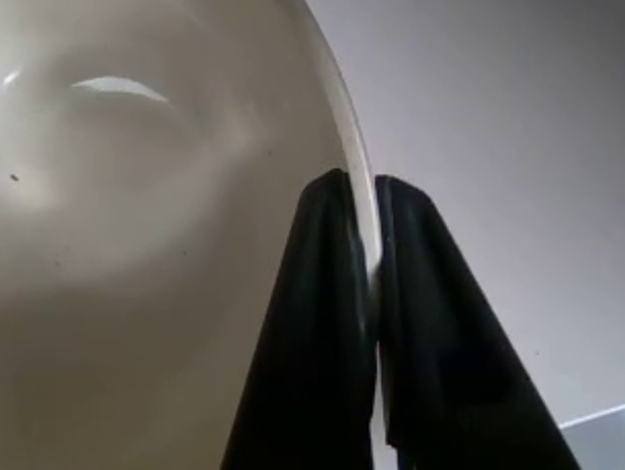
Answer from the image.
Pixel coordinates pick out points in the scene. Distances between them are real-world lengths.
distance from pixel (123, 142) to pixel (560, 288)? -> 118 mm
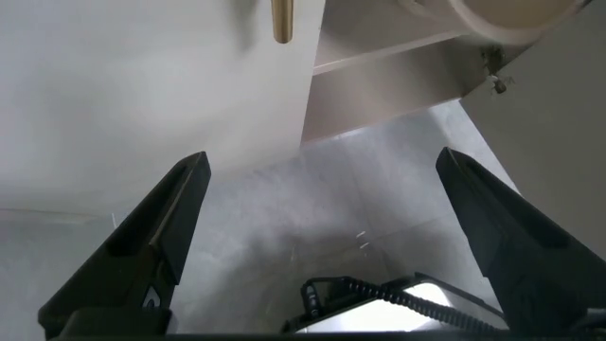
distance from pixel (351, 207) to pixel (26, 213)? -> 573 mm
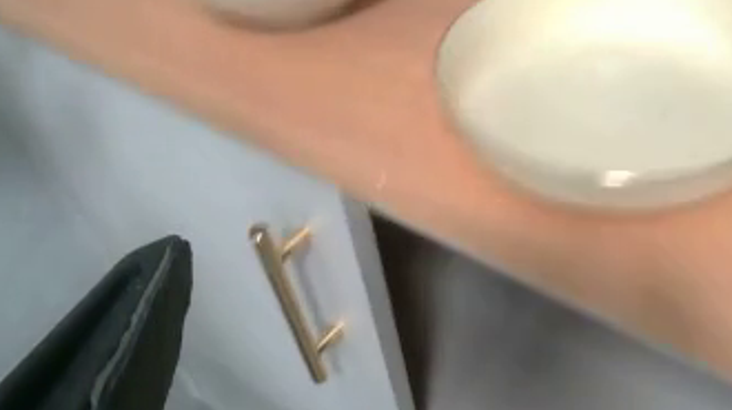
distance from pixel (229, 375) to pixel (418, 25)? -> 547 mm
